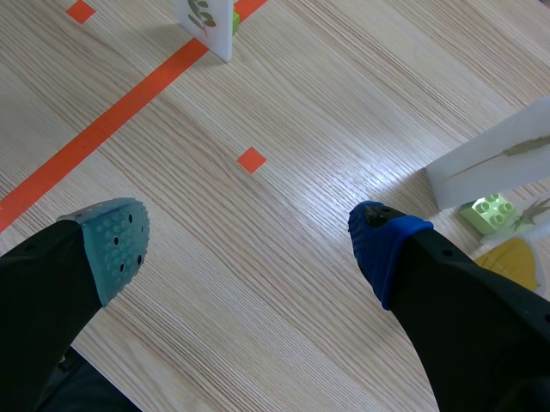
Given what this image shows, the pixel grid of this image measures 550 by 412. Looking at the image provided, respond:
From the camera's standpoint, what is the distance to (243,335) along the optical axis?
0.28m

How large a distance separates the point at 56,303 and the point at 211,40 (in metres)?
0.30

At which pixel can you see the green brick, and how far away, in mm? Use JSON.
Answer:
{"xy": [490, 214], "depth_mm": 311}

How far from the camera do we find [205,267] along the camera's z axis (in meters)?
0.29

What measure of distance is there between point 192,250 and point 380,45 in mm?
288

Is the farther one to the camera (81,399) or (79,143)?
(79,143)

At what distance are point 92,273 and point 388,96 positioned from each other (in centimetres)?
33.1

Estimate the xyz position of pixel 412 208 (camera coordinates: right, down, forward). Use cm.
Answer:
(12.9, 0.4, 32.7)

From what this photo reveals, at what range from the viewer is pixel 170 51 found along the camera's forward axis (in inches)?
12.77

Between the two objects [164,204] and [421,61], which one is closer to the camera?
[164,204]

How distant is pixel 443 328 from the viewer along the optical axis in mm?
81

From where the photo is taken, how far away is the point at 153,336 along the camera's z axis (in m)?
0.27

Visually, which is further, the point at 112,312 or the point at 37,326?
the point at 112,312

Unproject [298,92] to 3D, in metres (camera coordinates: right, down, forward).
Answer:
(0.019, -0.112, 0.335)

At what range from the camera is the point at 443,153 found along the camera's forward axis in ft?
1.13

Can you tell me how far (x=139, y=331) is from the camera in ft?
0.88

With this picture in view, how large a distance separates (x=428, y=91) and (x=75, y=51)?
35.5 cm

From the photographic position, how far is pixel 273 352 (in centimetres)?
28.1

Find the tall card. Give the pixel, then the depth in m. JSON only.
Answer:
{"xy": [498, 164], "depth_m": 0.248}
